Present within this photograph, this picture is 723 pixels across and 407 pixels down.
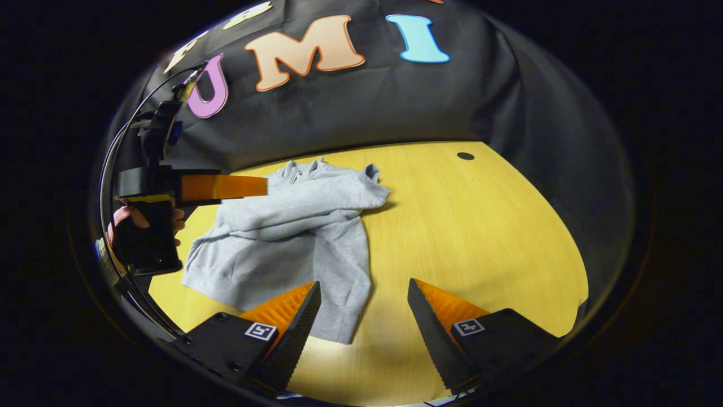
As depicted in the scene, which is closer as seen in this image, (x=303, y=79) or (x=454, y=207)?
(x=454, y=207)

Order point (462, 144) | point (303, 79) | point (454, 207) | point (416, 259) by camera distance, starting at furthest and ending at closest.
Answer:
point (462, 144) > point (303, 79) > point (454, 207) > point (416, 259)

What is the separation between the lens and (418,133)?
55.9 cm

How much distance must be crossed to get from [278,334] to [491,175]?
0.525 meters

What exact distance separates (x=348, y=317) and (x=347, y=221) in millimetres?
160

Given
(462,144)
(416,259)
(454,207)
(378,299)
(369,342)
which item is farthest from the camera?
(462,144)

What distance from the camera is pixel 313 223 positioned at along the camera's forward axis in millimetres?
290

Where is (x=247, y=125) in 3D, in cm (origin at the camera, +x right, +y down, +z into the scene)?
(-42.6, -34.8, 50.4)

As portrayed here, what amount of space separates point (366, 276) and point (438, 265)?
102mm

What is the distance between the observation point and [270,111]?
19.06 inches

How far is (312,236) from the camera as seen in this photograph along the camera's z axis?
0.303 m

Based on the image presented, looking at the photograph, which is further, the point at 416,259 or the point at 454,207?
the point at 454,207

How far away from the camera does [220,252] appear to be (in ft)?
0.967

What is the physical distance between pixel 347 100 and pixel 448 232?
51.8 centimetres

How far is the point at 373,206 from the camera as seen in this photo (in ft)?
1.027

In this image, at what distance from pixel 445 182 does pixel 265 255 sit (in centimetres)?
40.3

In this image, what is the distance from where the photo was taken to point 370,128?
1.800 feet

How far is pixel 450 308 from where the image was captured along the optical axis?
0.292ft

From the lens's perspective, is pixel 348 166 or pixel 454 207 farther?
pixel 348 166

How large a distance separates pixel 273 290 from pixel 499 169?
2.036 feet

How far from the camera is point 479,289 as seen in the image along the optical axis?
0.183m

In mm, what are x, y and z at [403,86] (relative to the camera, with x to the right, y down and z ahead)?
(130, -440, 442)

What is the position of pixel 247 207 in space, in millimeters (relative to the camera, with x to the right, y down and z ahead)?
(-252, -2, 338)
